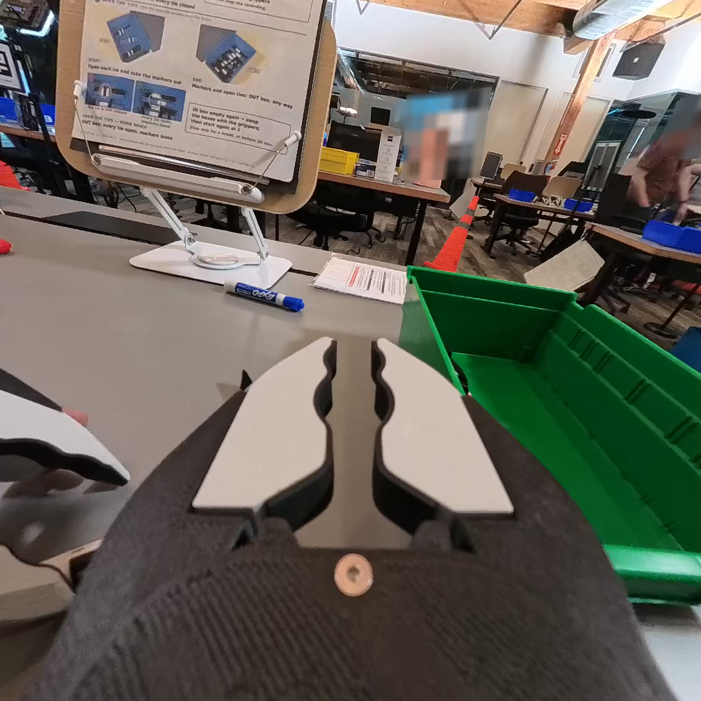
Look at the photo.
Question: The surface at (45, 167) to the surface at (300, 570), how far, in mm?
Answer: about 2877 mm

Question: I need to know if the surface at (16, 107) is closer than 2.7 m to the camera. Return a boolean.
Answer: true

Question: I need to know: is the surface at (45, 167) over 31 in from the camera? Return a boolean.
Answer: true

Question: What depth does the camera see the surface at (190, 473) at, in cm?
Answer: about 7.1 cm

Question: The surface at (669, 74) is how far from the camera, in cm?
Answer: about 478.9 cm

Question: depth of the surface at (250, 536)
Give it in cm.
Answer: about 6.2 cm

